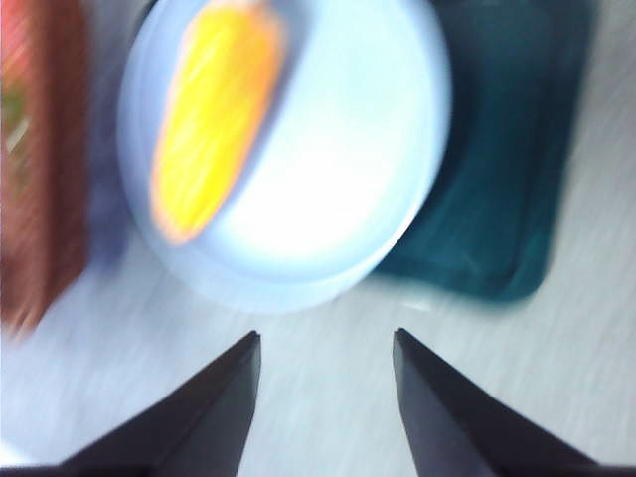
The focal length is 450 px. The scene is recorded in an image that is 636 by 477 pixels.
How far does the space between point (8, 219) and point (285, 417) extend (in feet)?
0.723

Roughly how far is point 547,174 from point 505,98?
1.63 inches

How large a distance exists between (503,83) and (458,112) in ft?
0.078

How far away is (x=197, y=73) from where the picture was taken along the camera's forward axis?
0.229 meters

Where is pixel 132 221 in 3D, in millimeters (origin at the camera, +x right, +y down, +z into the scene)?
(-147, -12, 343)

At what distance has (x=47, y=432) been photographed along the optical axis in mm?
424

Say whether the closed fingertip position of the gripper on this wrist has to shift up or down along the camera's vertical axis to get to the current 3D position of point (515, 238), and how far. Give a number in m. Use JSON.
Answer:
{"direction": "up", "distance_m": 0.029}

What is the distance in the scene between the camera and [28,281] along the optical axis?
29.5cm

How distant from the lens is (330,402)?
0.281 meters

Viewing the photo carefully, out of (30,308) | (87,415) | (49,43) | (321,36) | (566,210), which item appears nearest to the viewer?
(566,210)

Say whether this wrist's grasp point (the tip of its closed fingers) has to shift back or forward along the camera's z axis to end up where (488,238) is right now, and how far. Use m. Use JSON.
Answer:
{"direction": "forward", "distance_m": 0.103}

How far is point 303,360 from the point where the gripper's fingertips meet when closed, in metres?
0.172

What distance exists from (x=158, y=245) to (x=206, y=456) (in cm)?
27.5

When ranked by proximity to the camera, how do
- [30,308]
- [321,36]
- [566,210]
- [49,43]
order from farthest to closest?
1. [30,308]
2. [49,43]
3. [321,36]
4. [566,210]

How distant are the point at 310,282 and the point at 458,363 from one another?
92 mm

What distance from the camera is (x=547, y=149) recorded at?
0.211m

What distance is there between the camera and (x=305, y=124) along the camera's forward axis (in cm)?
25.9

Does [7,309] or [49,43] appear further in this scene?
[7,309]

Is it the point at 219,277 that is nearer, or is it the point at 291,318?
the point at 291,318

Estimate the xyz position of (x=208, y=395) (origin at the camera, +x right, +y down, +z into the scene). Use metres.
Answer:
(-0.022, 0.030, 0.085)

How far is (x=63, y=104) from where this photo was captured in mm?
296

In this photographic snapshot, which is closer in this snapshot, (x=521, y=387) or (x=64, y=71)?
(x=521, y=387)

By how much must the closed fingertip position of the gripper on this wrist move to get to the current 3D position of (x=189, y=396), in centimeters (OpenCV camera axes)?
(-2.7, 0.0, -3.8)

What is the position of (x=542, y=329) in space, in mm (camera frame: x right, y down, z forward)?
(107, 46, 223)

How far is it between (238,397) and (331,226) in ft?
0.550

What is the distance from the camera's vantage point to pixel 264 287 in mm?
285

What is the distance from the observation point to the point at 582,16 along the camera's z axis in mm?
194
